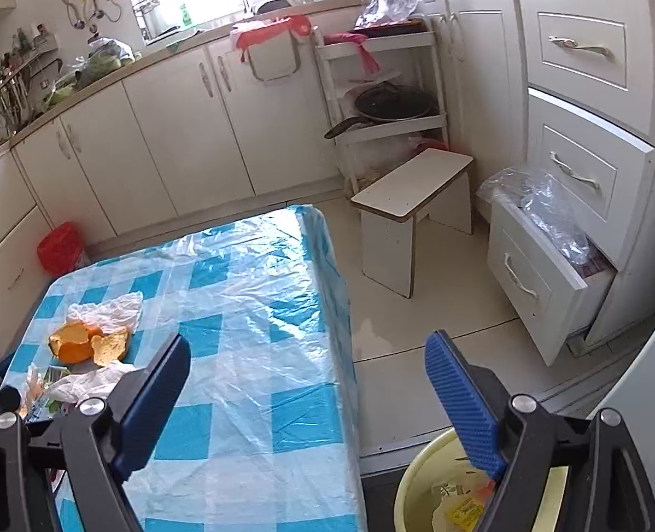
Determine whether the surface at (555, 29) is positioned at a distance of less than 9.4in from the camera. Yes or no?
No

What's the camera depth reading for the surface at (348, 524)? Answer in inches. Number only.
6.7

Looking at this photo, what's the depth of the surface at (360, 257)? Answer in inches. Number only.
41.2

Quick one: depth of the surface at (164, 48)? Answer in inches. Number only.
36.5

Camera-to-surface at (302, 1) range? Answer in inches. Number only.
40.5

